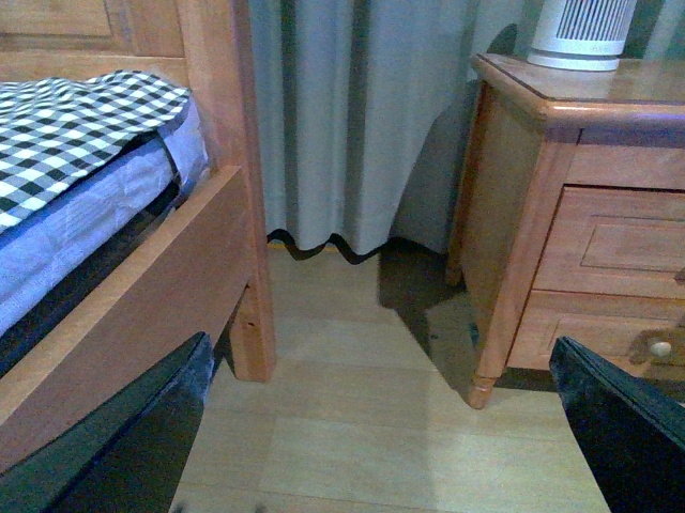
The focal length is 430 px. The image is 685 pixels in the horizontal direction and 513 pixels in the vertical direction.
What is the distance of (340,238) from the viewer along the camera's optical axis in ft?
3.524

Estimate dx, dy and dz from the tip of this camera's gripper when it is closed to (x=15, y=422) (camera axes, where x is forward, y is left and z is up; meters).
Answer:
(0.111, 0.173, -0.059)

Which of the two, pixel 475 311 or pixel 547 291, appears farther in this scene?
pixel 475 311

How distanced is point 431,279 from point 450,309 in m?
0.098

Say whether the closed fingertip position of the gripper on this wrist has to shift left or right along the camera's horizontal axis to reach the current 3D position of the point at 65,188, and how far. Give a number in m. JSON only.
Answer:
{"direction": "left", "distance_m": 0.188}

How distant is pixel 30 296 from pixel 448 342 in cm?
68.5

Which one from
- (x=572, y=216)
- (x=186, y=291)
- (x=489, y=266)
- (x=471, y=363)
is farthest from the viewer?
(x=471, y=363)

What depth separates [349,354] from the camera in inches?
30.47

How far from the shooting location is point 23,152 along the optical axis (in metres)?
0.280

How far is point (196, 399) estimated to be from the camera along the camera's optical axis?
9.2cm

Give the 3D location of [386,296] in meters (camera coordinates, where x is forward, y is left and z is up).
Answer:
(0.902, -0.094, -0.072)

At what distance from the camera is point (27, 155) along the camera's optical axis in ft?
0.911

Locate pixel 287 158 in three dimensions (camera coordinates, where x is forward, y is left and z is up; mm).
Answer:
(906, 116, 221)

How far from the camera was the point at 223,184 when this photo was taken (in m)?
0.468

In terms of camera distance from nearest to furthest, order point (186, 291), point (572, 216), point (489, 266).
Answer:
1. point (186, 291)
2. point (572, 216)
3. point (489, 266)

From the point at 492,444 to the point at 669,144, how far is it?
0.448 meters

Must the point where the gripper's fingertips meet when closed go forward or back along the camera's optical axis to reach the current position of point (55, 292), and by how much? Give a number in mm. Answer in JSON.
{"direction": "forward", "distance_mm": 178}

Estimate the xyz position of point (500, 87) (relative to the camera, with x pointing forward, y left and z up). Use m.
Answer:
(0.555, -0.207, 0.230)

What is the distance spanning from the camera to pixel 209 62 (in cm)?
44.5

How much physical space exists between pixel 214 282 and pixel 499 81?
1.461ft

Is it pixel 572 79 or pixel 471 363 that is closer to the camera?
pixel 572 79

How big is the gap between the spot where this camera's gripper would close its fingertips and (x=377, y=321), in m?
0.750

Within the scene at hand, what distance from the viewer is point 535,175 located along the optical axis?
1.505 feet

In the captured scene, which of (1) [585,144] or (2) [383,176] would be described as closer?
(1) [585,144]

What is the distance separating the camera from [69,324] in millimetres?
266

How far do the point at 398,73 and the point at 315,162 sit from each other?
23.8 cm

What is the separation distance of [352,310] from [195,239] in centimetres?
50.1
